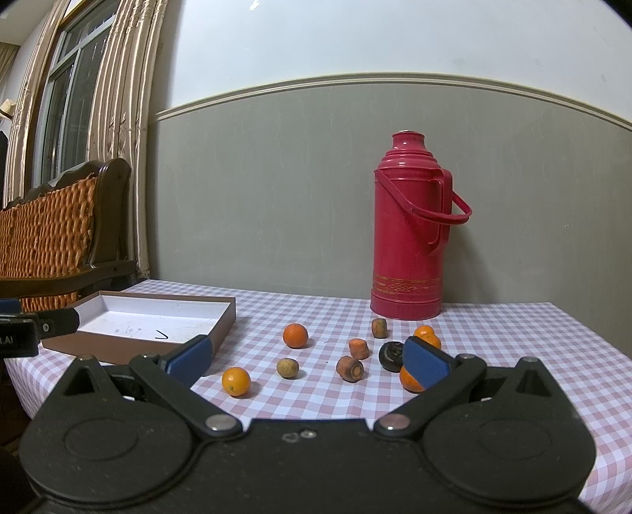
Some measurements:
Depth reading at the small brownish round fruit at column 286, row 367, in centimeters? 34.5
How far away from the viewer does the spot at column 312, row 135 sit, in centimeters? 69.4
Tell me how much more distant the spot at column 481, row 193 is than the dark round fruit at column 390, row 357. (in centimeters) 24.0
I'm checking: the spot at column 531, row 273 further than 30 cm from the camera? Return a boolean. true
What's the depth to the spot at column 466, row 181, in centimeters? 60.7
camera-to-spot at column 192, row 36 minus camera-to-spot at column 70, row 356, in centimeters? 42.9
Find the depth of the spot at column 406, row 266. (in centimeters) 53.3
